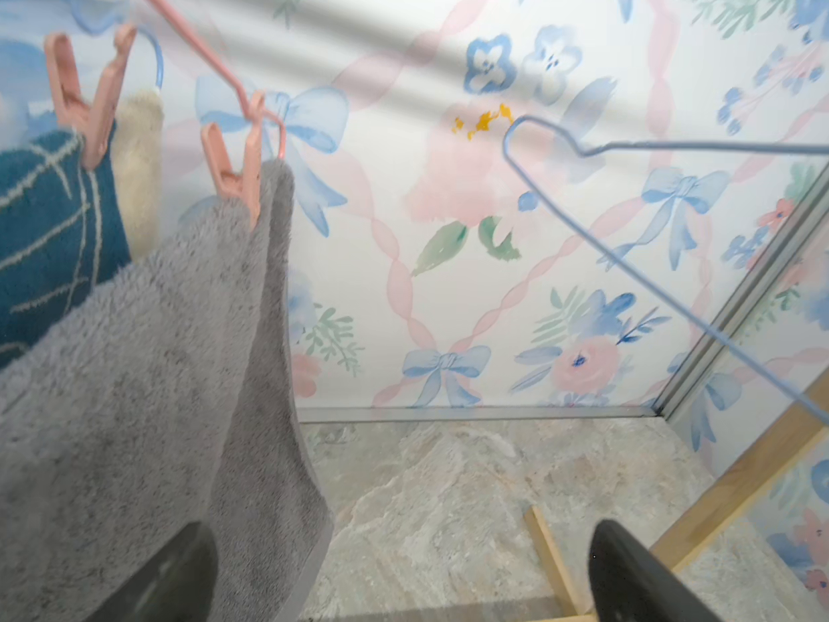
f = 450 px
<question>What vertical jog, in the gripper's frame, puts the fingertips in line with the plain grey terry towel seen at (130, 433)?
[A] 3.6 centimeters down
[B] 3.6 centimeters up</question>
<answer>A</answer>
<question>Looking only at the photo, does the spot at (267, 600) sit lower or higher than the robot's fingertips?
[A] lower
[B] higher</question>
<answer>A</answer>
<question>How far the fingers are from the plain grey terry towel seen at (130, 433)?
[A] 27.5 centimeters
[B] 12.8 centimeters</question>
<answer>B</answer>
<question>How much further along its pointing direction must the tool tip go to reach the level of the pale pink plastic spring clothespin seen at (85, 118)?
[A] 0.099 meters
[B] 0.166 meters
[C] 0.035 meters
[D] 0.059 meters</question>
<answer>B</answer>
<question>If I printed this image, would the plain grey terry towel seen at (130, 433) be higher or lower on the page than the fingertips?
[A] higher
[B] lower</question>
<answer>A</answer>
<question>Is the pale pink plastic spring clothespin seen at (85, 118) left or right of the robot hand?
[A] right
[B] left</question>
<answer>B</answer>
